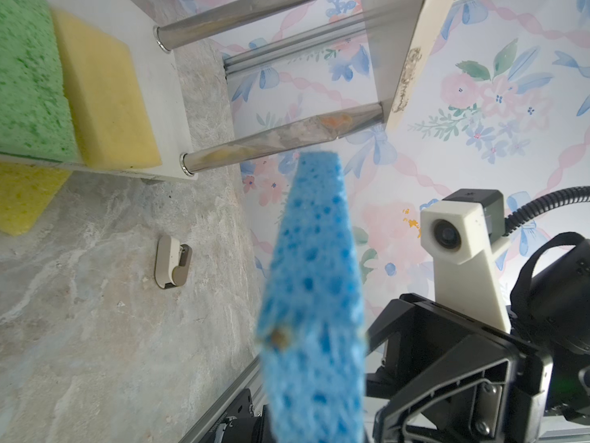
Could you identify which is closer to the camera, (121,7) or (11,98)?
(11,98)

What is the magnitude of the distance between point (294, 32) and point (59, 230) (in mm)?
686

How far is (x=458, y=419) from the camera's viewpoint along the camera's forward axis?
0.143 metres

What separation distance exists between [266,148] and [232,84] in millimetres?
561

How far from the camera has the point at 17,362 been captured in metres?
0.242

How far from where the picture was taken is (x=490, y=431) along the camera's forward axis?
0.136 m

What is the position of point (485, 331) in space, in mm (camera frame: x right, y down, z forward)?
(121, 65, 158)

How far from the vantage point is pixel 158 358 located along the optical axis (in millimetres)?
367

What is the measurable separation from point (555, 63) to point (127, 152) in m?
0.872

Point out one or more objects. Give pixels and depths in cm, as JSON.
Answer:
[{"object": "small grey clip", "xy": [171, 261], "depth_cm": 38.9}]

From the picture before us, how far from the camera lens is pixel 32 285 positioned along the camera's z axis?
26.1 centimetres

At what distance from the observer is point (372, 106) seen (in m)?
0.315

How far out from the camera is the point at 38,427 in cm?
24.6

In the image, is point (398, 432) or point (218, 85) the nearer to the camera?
point (398, 432)

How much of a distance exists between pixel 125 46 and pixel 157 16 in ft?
0.931

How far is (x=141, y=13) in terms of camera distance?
355mm

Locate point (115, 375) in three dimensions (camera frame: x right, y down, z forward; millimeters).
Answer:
(-189, 154, 313)

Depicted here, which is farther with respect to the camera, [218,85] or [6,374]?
[218,85]
